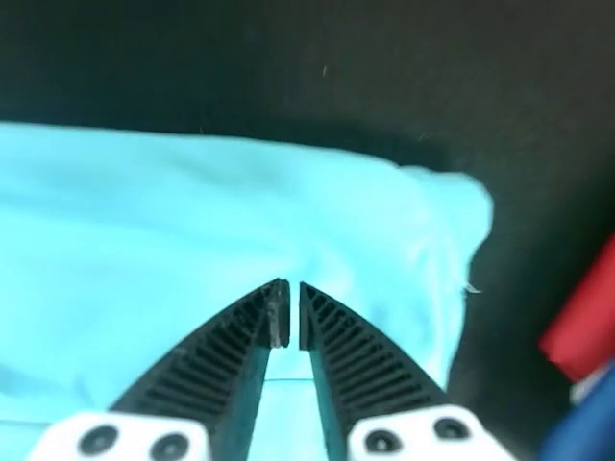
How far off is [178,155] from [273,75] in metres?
0.052

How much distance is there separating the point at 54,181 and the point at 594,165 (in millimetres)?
228

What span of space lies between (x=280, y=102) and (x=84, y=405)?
148 mm

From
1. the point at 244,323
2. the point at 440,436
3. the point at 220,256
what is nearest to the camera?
the point at 440,436

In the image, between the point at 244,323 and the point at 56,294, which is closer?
the point at 244,323

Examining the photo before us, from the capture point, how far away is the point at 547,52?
0.619 ft

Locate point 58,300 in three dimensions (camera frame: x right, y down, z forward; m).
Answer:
(-0.105, 0.028, 0.174)

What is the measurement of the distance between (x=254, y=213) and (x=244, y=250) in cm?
1.5

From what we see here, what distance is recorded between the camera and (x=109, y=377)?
0.176 meters

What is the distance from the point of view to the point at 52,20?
173 mm

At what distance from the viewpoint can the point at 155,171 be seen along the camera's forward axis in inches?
6.60

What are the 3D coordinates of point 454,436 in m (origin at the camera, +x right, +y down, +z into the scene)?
(0.024, 0.037, 0.079)

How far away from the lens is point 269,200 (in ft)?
0.560

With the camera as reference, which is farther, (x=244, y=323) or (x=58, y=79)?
(x=58, y=79)

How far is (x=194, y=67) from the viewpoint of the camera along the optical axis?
18.0 centimetres

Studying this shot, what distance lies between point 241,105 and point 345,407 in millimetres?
136

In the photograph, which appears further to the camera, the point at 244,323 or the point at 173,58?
the point at 173,58

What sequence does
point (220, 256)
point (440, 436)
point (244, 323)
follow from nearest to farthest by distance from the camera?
point (440, 436) < point (244, 323) < point (220, 256)

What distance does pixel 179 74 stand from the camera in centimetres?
18.0

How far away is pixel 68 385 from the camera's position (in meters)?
0.176

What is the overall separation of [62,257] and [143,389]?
0.111 meters

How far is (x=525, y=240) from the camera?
0.646 ft

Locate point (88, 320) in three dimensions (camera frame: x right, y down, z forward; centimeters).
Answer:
(-9.4, 3.6, 17.5)
